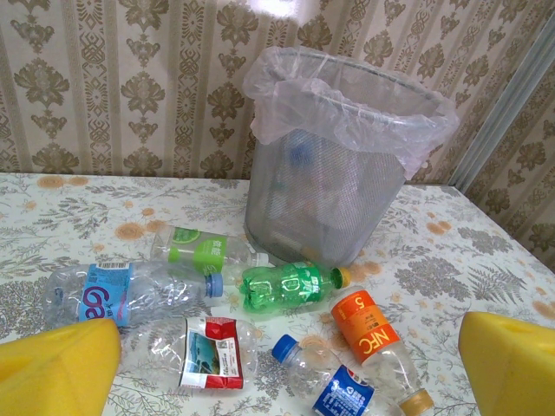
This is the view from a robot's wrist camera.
Which horizontal direction, as seen in the wrist camera image, should the orange bottle located at (373,333) be moved so it's aligned with the gripper? Left.
Is the gripper's fingertip position past the orange bottle located at (373,333) after moving 50 cm forward? (yes/no) Yes.
Need to move the gripper away from the blue-capped bottle located at (334,381) — which way sideways should it go? Left.
Across the image, toward the crushed red-labelled bottle located at (212,351), which way does the blue-capped bottle located at (334,381) need to go? Left or right? Left.
In camera-relative terms, what left/right, up/down and forward/back movement carries the green bottle located at (290,287) to the position of the blue-capped bottle located at (334,381)? Roughly is fine. Right: 4 cm, down: 7 cm, back: 10 cm.
To get the crushed red-labelled bottle located at (212,351) to the green bottle located at (290,287), which way does it have to go in the frame: down or up? Up.
Should the gripper move down or up in the image if it needs to close in on the orange bottle located at (373,333)? Down.
